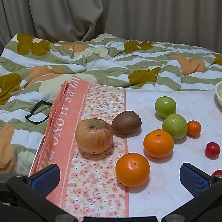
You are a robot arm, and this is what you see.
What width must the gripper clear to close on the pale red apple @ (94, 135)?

7.2 centimetres.

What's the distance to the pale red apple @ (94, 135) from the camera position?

33.2 centimetres.

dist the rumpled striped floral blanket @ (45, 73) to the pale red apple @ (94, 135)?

77.5 centimetres.

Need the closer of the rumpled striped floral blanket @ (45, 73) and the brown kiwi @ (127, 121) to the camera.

The brown kiwi.

